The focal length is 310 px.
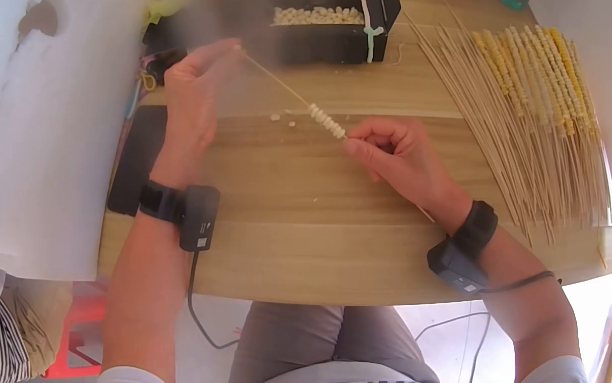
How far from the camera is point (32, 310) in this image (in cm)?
51.8

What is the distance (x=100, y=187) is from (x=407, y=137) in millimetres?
400

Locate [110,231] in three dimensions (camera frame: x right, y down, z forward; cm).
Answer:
(-26.9, 5.8, 36.6)

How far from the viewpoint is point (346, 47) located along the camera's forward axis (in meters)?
0.373

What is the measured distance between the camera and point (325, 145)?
0.375 m

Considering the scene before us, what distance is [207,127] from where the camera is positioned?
0.322 meters

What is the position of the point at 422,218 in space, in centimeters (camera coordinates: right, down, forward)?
(13.5, 3.1, 33.9)

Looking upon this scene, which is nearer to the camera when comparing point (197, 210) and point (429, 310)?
point (197, 210)

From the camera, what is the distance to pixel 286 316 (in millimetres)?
429

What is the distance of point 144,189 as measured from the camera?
0.985 ft

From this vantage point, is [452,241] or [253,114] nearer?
[452,241]

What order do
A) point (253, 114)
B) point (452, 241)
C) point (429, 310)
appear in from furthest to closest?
1. point (429, 310)
2. point (253, 114)
3. point (452, 241)

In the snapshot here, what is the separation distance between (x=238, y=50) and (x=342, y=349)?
0.466 m

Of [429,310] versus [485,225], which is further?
[429,310]

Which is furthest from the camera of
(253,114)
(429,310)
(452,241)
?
(429,310)

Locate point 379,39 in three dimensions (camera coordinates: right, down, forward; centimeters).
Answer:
(9.9, -19.2, 35.7)

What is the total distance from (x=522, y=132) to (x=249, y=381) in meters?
0.555

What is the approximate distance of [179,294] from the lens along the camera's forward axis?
1.042 ft

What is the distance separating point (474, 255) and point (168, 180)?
327 millimetres

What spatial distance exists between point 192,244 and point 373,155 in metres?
0.206

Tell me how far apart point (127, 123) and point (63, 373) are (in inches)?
31.42

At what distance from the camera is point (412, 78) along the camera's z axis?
39.6 cm

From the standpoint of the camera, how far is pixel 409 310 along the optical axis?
1069 mm
